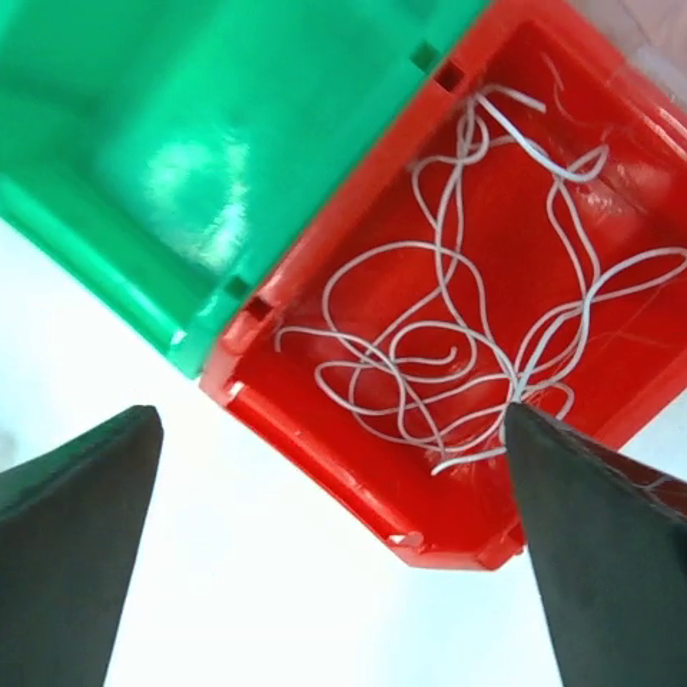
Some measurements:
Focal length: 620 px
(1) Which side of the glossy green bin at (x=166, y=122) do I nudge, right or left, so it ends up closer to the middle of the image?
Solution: left
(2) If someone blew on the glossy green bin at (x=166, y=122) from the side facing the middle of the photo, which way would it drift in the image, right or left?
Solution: left
